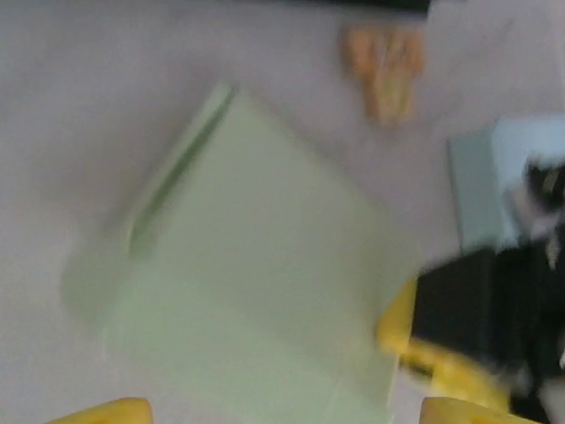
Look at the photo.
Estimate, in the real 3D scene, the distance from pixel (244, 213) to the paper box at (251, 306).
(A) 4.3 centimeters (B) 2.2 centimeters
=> (A)
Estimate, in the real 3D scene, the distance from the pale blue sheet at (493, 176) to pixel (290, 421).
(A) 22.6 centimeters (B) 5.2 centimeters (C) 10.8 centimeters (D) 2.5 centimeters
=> (A)
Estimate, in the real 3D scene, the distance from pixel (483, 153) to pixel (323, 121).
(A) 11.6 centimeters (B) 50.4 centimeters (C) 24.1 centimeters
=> (A)
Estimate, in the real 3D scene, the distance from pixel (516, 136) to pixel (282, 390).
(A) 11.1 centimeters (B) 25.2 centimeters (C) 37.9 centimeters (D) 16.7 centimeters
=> (B)
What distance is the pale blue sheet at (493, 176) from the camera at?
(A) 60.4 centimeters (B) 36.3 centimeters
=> (B)
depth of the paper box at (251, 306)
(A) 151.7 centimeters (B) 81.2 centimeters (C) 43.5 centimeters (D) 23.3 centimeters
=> (D)
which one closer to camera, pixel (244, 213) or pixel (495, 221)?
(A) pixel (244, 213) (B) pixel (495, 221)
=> (A)
